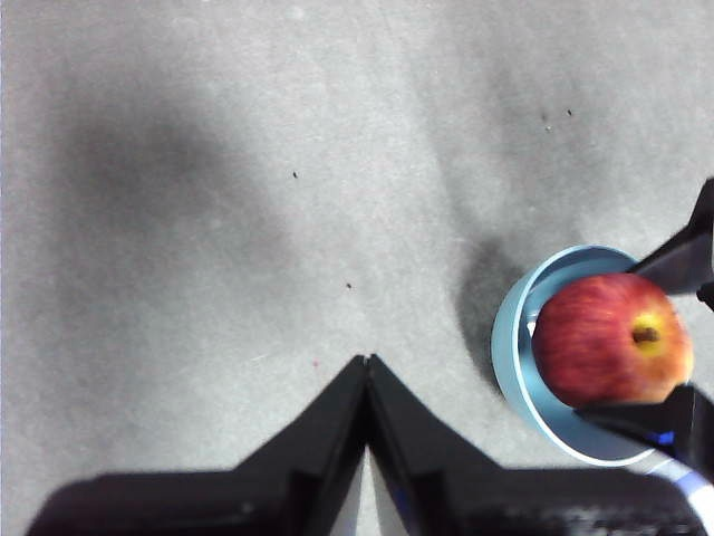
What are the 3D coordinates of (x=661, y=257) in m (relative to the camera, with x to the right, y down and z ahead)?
(0.154, -0.006, 0.266)

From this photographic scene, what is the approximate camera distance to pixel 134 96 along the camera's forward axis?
28.1 centimetres

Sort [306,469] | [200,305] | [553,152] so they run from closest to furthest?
1. [306,469]
2. [200,305]
3. [553,152]

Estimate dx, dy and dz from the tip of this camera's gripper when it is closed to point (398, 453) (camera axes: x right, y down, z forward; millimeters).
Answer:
(5, 3, -50)

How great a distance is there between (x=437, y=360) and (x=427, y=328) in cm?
2.0

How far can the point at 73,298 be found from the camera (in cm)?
25.4

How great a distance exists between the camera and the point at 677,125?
410 millimetres

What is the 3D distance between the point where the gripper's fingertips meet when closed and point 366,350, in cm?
16.4

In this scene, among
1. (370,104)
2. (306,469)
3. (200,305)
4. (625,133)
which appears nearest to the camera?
(306,469)

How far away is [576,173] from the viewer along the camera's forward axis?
36.9cm

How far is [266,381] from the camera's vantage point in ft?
0.901

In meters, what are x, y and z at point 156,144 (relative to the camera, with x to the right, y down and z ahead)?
(-0.115, -0.068, 0.280)

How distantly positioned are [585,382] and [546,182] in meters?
0.161

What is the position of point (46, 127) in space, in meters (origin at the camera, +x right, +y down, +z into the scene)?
(-0.166, -0.073, 0.265)

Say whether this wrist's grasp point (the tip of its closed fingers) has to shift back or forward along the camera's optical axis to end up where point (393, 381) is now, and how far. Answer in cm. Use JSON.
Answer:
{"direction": "back", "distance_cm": 2.0}

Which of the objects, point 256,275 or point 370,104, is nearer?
point 256,275

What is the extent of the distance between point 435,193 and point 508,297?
0.275 ft

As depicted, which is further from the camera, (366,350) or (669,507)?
(366,350)

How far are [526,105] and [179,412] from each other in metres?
0.303

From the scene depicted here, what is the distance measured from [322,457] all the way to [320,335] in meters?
0.208

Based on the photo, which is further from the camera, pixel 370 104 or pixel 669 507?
pixel 370 104

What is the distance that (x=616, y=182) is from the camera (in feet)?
1.245

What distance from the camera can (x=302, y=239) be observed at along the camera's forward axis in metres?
0.296

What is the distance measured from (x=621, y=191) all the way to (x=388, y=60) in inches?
7.79

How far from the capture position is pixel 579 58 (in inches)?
15.34

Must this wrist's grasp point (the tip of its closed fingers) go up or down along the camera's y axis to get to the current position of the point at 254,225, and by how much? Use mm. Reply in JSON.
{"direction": "up", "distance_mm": 52}

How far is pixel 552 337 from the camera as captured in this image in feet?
0.876
